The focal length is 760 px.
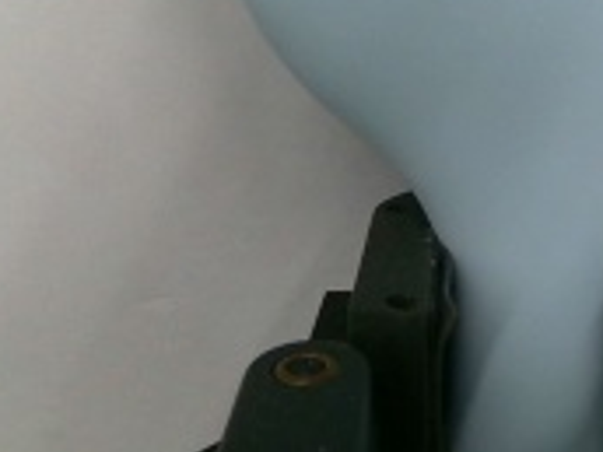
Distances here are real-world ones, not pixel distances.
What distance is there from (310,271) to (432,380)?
0.042 m

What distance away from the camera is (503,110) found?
8.0 cm

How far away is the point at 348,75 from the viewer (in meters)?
0.083

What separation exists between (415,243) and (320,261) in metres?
0.030

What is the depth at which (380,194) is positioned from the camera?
11.5cm

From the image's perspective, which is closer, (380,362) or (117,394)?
(380,362)

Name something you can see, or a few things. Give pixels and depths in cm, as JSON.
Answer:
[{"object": "handle", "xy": [538, 362], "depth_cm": 8.3}]

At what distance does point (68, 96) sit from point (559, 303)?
0.082 metres

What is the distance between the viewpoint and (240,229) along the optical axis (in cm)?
12.0

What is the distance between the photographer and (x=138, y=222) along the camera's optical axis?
12.4 centimetres

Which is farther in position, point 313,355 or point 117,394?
point 117,394

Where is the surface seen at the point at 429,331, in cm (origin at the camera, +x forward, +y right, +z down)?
(7.7, 1.3, 1.1)

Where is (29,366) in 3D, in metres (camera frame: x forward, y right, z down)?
(0.127, -0.040, 0.022)

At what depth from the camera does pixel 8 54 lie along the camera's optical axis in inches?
5.08

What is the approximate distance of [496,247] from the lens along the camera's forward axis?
8.4 cm

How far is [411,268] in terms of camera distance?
84mm
